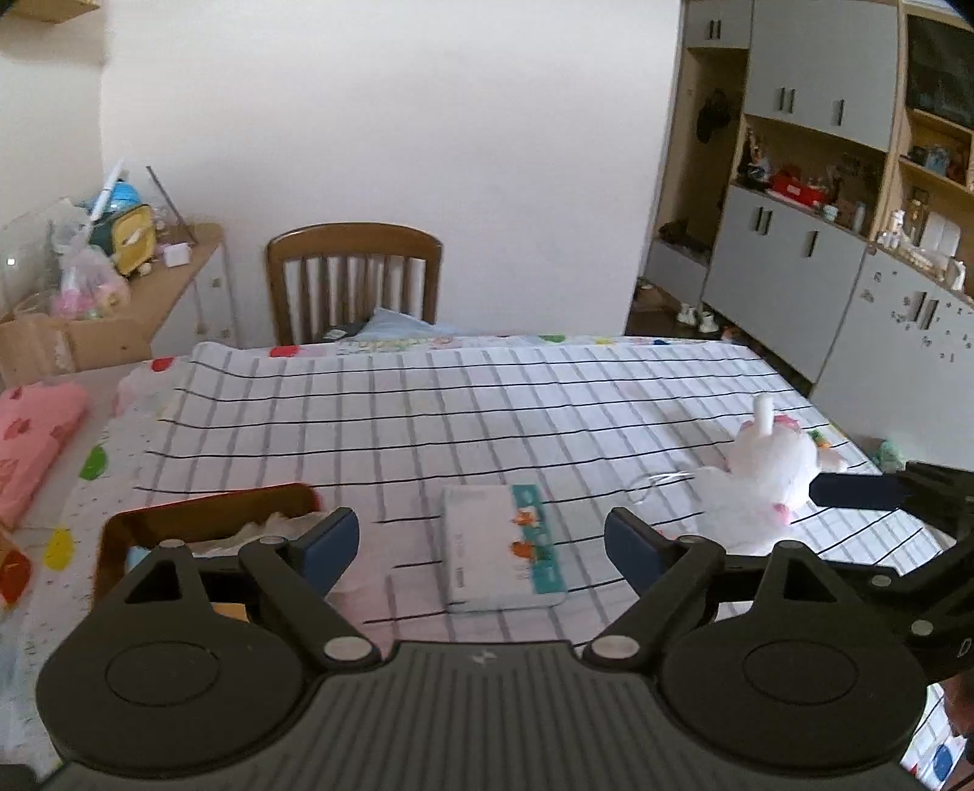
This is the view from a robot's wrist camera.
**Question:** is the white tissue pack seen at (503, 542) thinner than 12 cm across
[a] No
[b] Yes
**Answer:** [b] Yes

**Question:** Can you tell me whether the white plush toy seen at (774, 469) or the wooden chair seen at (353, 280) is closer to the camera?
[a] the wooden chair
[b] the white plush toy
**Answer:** [b] the white plush toy

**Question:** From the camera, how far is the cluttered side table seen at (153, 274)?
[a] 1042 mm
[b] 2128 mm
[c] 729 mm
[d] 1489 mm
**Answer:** [c] 729 mm

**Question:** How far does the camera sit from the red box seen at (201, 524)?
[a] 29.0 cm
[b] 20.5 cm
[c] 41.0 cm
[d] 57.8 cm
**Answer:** [a] 29.0 cm

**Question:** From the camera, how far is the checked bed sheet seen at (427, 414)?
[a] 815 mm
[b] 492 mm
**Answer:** [b] 492 mm

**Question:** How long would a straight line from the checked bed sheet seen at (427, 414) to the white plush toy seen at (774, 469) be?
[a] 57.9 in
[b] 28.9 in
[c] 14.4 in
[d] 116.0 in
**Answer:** [c] 14.4 in

